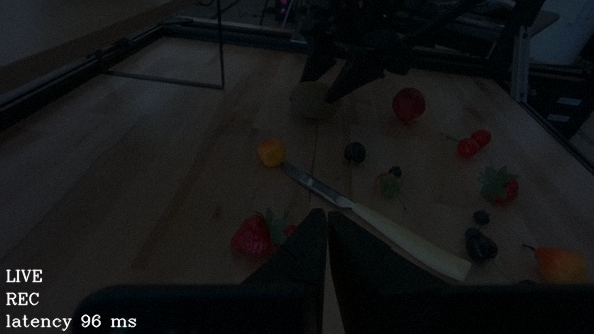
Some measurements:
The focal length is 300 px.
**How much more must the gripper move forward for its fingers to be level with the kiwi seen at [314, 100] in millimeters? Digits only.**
316

